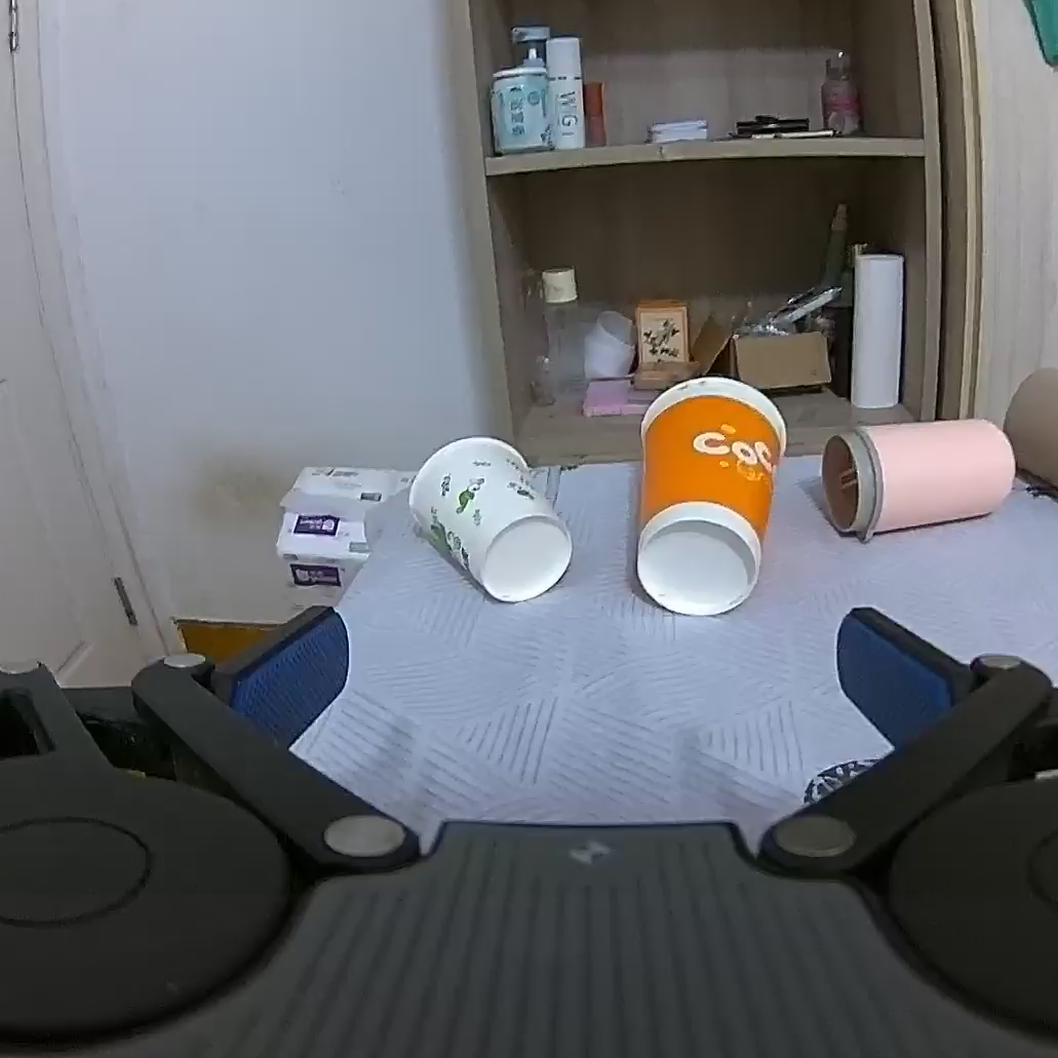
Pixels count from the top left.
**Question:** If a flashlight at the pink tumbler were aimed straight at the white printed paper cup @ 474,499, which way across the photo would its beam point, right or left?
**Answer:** left

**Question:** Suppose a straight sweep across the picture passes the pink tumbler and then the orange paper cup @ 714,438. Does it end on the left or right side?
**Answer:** left

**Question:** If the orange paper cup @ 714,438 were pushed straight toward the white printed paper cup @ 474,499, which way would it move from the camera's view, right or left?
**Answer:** left

